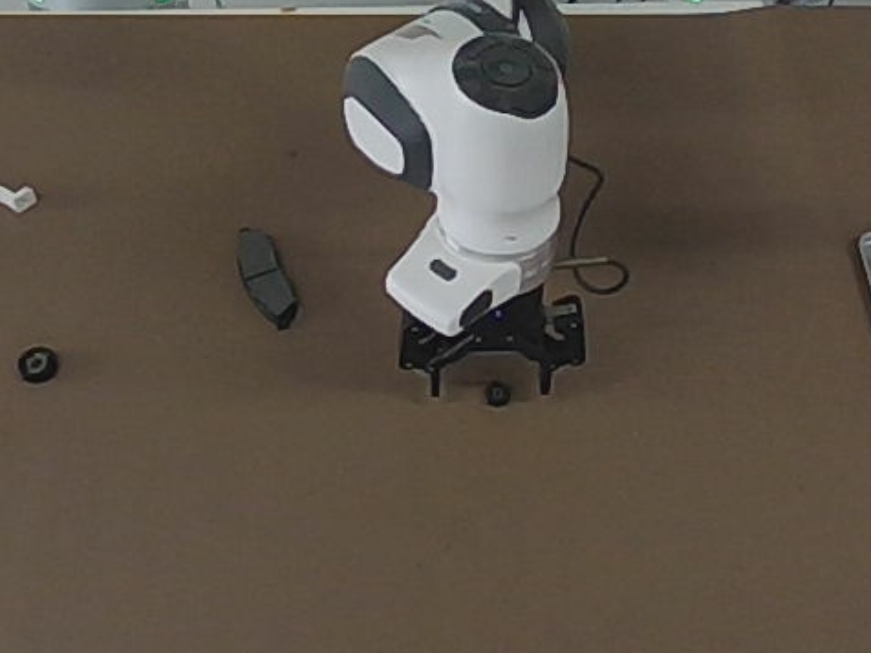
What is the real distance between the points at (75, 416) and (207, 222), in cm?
22.3
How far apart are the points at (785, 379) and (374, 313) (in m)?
0.370
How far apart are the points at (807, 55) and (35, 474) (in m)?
0.873
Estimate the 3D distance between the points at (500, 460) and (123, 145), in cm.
50.2
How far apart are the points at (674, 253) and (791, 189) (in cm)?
14.6
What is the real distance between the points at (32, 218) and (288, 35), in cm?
33.8
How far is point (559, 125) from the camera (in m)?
0.716
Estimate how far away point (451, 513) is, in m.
0.908
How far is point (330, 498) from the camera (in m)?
0.915
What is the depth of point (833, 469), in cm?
94.0
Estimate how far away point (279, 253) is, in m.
1.048
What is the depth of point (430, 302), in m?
0.774
